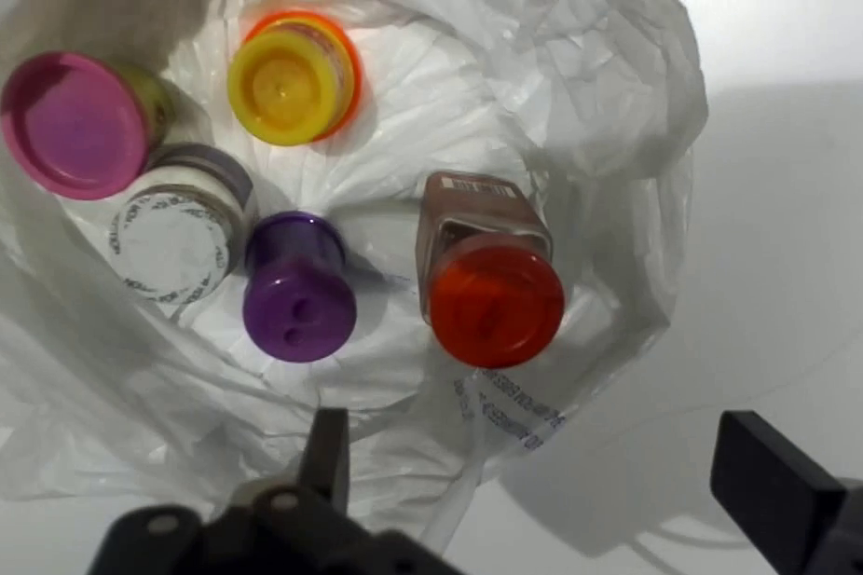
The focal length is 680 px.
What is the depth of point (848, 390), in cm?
36.1
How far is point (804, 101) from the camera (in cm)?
29.3
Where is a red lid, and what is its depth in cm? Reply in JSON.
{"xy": [497, 299], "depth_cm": 20.8}
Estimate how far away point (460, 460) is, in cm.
26.5
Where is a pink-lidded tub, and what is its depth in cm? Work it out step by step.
Pixel: (74, 125)
Edges: (70, 199), (97, 60)
Size in pixels = sqrt((97 - 70)^2 + (199 - 60)^2) = 142 px
Actual size: about 5.1 cm
Depth = focal length * actual size / size in pixels = 680 * 5.1 / 142 = 24.4 cm
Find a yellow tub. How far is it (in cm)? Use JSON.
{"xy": [287, 84], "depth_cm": 23.7}
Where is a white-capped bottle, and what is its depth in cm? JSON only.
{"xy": [172, 247], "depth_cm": 23.0}
